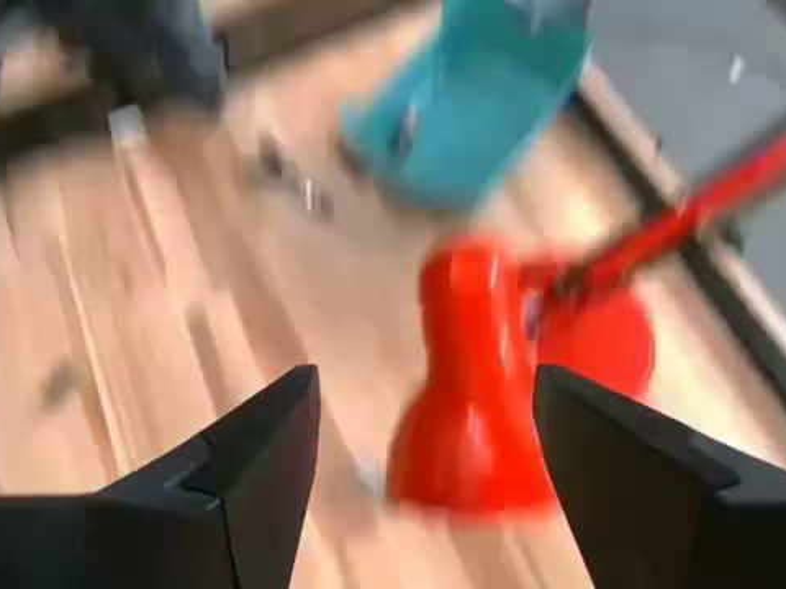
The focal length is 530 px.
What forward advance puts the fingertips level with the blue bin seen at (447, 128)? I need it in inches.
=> 17.4 in
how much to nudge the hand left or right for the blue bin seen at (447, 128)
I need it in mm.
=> Right 53 mm
